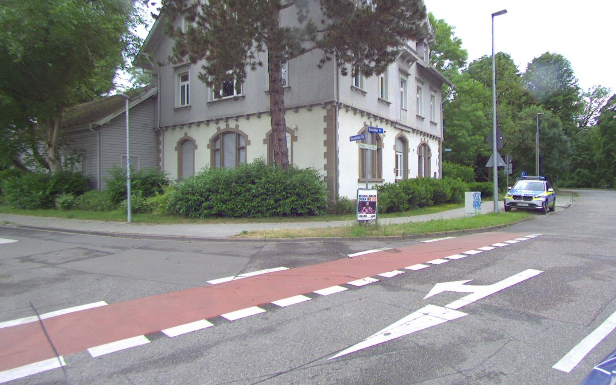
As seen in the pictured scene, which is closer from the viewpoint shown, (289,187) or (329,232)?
(329,232)

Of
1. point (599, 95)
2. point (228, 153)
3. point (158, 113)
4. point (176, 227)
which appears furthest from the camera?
point (599, 95)

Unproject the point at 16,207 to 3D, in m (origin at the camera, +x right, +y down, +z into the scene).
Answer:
(-15.49, 0.77, 19.89)

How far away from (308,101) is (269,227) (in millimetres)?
7179

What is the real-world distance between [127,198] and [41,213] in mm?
4145

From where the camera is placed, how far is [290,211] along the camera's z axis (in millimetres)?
14295

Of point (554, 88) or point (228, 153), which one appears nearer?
point (228, 153)

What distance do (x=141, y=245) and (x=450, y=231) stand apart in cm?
865

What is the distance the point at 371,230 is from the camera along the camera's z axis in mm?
10746

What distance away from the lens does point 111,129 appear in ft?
70.8

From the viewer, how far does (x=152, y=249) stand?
8990 millimetres

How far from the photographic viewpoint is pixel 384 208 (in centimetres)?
1623

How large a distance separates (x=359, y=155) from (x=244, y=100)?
254 inches

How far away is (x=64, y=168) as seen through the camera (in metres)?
21.3

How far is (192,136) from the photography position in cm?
2183

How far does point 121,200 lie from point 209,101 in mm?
7012

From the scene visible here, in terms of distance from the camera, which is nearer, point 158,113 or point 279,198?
point 279,198

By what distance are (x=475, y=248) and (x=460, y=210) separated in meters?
10.4

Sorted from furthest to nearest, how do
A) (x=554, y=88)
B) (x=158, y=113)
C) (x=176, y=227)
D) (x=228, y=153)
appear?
(x=554, y=88) > (x=158, y=113) > (x=228, y=153) > (x=176, y=227)

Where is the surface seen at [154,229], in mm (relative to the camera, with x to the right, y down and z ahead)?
(-4802, 1101, 11761)

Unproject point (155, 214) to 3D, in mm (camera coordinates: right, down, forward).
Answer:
(-6079, 849, 15012)

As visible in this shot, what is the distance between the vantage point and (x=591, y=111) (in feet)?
197

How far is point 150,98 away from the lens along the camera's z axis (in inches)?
927
